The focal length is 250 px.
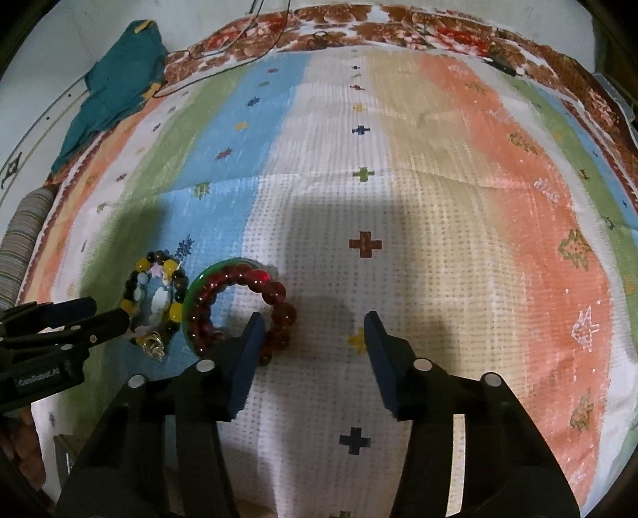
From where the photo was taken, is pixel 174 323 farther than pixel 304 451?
Yes

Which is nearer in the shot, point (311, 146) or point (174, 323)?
point (174, 323)

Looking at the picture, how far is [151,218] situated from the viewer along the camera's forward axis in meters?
0.203

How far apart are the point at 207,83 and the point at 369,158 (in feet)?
1.378

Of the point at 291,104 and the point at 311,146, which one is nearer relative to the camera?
the point at 311,146

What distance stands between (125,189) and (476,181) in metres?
0.393

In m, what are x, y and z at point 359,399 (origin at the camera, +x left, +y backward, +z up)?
(-0.021, -0.113, -0.073)

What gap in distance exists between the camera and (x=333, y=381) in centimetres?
12.0

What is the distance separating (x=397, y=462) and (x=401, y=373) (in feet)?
0.239

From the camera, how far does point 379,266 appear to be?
0.144m

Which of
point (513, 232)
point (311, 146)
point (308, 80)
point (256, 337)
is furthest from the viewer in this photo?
point (308, 80)

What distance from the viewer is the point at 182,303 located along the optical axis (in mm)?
155

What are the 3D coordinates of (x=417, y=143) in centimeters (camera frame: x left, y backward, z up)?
(-8.8, -18.9, 10.4)

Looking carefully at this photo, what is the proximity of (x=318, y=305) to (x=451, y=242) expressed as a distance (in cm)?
9.4

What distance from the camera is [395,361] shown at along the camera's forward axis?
7.8cm

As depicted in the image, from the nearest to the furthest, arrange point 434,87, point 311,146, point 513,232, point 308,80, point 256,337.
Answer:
point 256,337, point 513,232, point 311,146, point 434,87, point 308,80

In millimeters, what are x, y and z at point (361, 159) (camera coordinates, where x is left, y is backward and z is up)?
(-34, -184, 81)

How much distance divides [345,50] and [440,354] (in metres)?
0.526

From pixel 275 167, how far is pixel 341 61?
302mm

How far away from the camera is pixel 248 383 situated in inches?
3.25

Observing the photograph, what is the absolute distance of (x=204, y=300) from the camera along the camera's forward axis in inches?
5.86

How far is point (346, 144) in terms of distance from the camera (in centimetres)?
19.7

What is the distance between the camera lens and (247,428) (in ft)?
0.371
